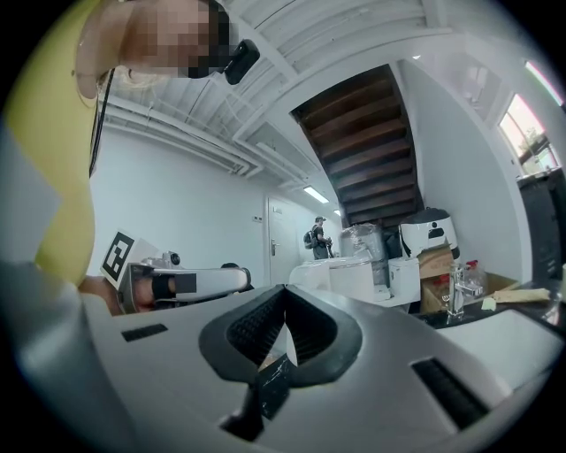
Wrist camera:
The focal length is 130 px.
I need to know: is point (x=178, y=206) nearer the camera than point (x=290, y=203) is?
yes
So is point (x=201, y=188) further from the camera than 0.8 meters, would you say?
yes
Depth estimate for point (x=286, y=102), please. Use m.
1.14 meters
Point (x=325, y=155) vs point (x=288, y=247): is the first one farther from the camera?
no
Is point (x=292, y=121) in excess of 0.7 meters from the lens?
yes
